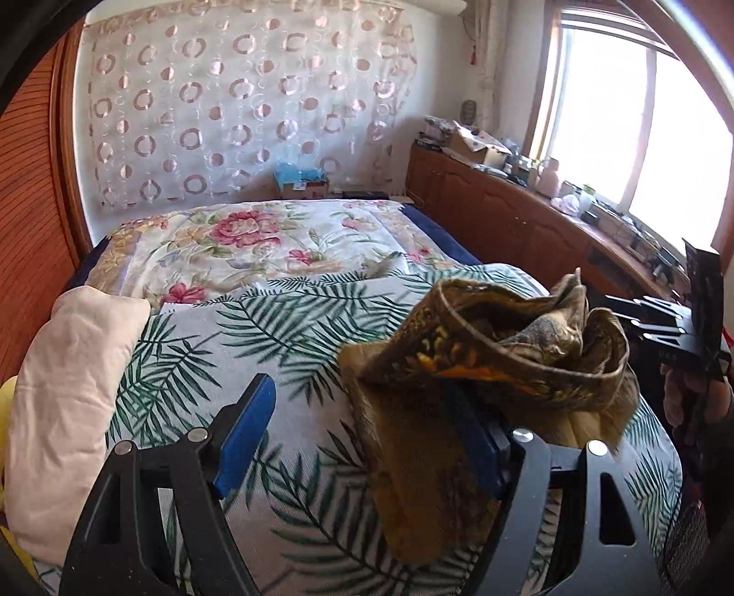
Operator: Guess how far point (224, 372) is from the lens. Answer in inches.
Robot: Approximately 7.9 in
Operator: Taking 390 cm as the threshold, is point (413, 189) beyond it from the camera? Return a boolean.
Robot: False
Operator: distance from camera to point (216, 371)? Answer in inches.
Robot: Approximately 7.8 in
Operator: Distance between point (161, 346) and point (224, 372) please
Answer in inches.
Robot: Approximately 2.8 in
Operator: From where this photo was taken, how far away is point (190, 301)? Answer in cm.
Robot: Approximately 63.8 cm
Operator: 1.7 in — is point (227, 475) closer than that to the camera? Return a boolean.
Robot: False
